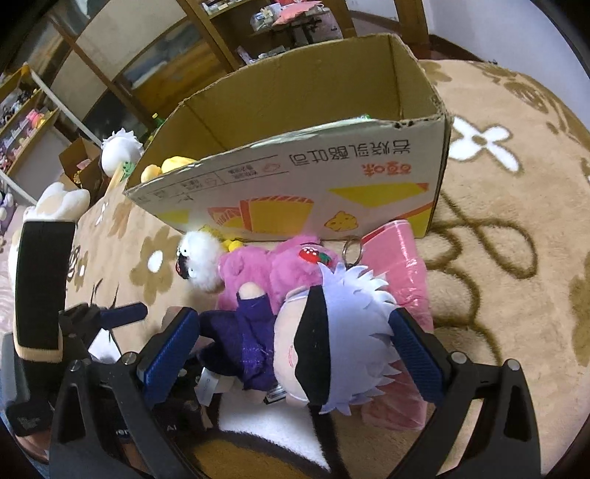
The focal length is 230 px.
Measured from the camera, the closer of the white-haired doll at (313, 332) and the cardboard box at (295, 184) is the white-haired doll.
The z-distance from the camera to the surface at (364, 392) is 97mm.
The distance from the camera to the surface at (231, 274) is 163mm.
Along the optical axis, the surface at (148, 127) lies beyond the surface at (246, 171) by 1051mm.
